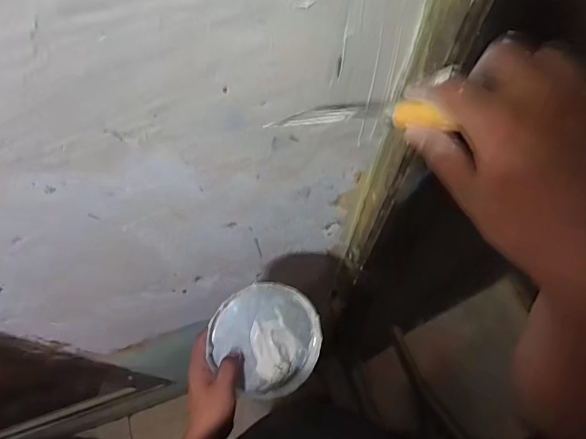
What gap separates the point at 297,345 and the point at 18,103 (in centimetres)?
42.2

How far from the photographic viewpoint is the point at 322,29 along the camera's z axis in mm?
307

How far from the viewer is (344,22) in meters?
0.31

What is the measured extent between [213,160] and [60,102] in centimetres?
14.9

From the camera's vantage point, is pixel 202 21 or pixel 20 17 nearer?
pixel 20 17

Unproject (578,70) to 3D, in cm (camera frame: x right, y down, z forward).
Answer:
(14.3, -7.5, 19.8)

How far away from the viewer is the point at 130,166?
0.37 metres

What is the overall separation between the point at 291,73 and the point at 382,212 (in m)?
0.28

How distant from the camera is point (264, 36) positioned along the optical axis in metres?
0.30

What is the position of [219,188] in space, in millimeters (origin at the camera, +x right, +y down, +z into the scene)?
(-84, -36, 452)

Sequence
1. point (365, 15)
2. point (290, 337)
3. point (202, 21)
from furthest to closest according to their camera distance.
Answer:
point (290, 337)
point (365, 15)
point (202, 21)

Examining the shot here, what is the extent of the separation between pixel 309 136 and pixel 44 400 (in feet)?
5.43

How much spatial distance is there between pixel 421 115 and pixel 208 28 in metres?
0.16

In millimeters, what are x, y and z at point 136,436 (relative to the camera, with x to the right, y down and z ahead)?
(-679, 946, 1725)

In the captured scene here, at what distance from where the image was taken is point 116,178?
1.240ft

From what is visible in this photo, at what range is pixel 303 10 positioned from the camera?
0.944 feet

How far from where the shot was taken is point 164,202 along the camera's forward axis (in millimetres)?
437

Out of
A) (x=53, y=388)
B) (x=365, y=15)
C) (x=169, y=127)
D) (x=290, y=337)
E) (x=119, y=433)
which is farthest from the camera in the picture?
(x=119, y=433)

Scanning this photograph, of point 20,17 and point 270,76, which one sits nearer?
point 20,17

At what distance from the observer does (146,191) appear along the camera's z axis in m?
0.41

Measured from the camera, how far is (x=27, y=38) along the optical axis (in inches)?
9.45

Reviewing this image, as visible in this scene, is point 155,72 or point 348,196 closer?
point 155,72

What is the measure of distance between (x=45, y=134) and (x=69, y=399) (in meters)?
1.61
